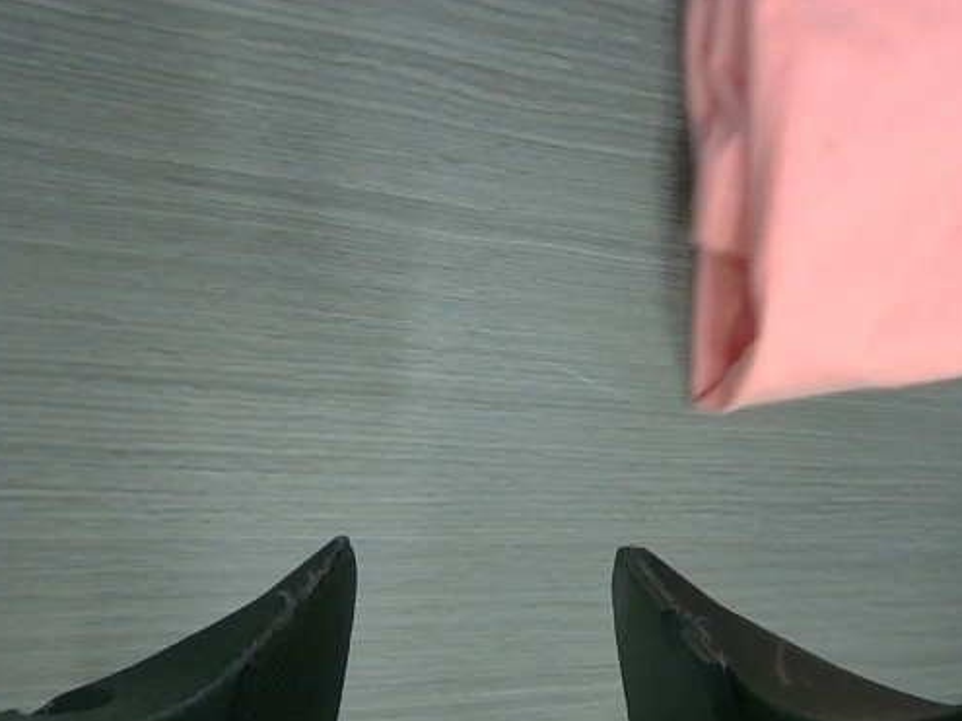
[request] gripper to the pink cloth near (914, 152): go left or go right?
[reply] Right, judging by the image.
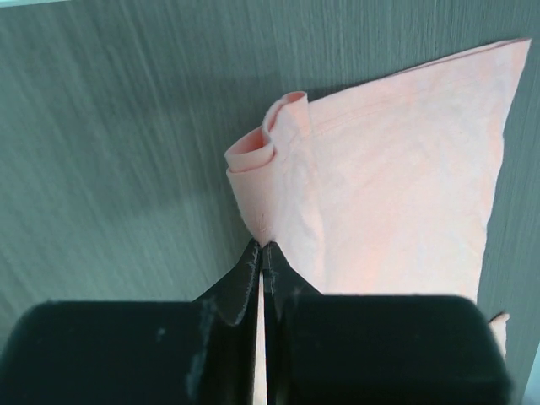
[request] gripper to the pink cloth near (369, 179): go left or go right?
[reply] Right, judging by the image.
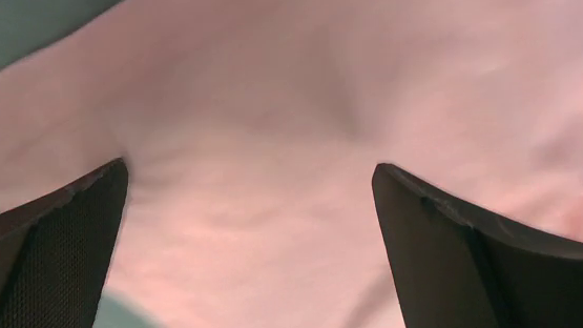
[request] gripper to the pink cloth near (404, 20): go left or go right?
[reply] Right, judging by the image.
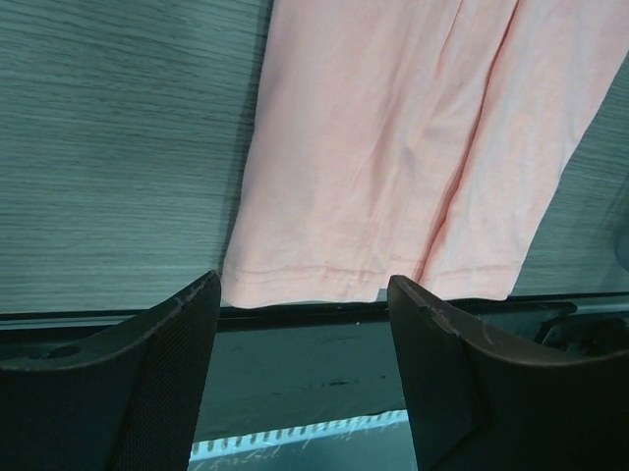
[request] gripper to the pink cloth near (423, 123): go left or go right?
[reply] Right, judging by the image.
